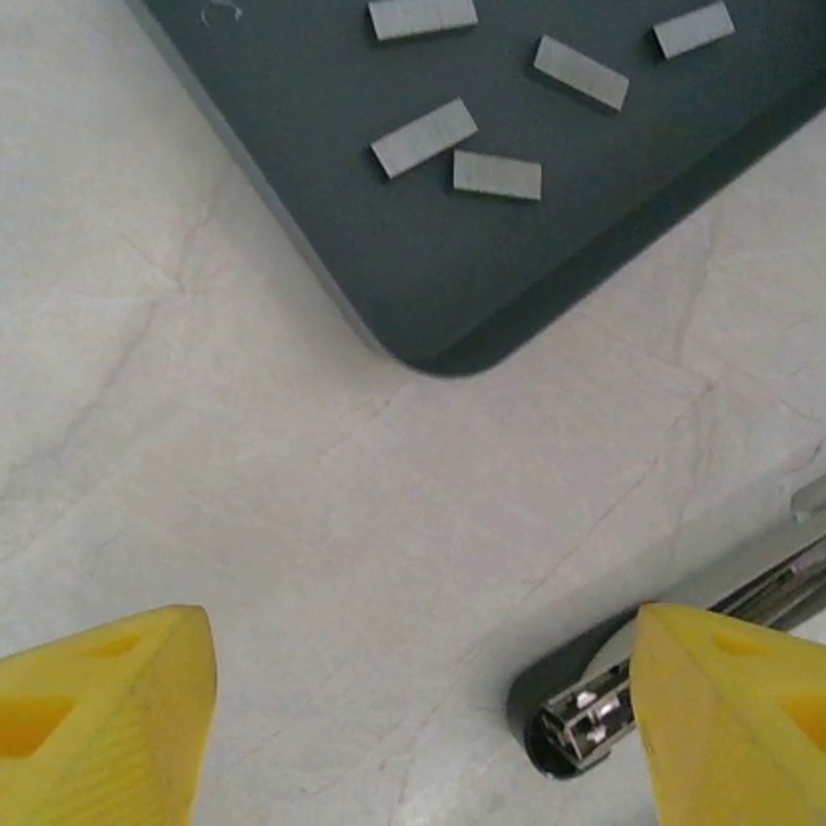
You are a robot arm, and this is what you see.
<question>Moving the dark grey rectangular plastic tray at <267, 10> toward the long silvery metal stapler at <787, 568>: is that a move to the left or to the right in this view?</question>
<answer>right</answer>
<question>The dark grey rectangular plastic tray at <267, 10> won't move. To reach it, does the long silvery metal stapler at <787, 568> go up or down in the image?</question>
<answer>up</answer>
